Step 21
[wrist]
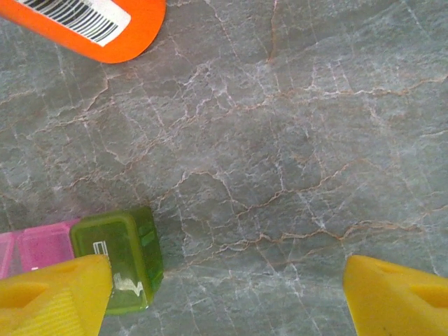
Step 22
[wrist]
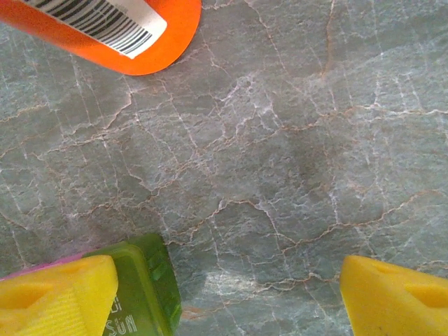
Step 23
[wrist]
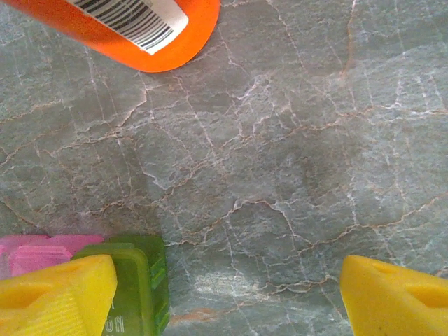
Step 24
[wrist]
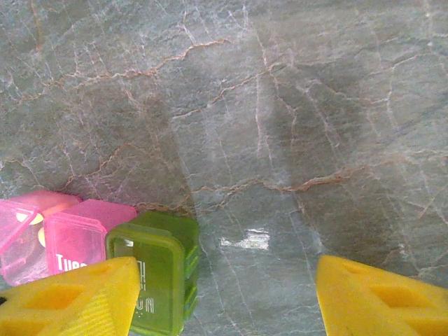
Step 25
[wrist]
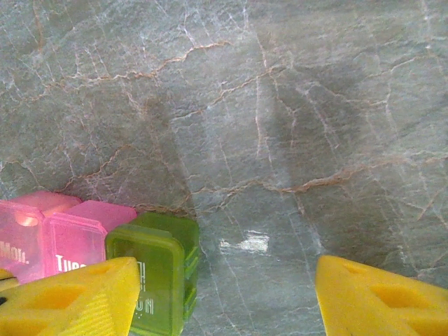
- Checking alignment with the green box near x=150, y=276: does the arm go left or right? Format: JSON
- {"result": "left"}
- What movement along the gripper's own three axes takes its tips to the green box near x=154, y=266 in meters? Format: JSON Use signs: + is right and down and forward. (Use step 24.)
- {"right_m": -0.025, "down_m": -0.002, "forward_m": -0.001}
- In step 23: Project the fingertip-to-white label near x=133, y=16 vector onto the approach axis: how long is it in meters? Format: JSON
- {"result_m": 0.007}
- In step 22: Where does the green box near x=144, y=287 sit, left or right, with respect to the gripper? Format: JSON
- {"result": "left"}
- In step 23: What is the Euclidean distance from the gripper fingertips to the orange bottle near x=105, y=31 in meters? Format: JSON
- {"result_m": 0.080}
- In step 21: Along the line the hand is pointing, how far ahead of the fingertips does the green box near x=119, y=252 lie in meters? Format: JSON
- {"result_m": 0.013}
